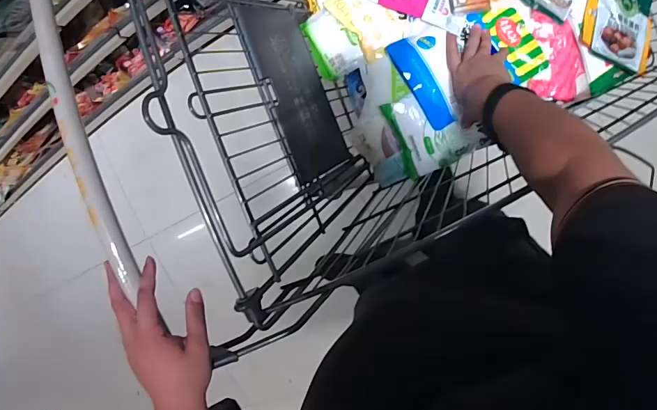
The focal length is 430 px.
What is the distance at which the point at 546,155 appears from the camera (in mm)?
324

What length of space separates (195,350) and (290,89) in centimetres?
36.4

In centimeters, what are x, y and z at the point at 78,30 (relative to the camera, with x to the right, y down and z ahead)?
(-64.2, -42.9, 88.6)

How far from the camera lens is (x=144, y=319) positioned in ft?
1.223

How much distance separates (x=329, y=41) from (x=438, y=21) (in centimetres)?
18.6

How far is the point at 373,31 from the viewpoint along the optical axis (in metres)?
0.629

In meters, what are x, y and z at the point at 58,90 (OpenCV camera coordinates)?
(-0.272, -0.108, 0.356)

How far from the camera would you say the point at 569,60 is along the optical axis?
0.582 metres

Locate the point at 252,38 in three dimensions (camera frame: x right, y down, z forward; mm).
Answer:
(-101, -219, 532)

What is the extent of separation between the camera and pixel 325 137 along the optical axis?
0.621 meters

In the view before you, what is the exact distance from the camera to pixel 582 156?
0.286 metres

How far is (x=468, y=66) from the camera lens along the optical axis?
1.796ft

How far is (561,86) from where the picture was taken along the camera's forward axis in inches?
23.43

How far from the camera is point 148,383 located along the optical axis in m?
0.360
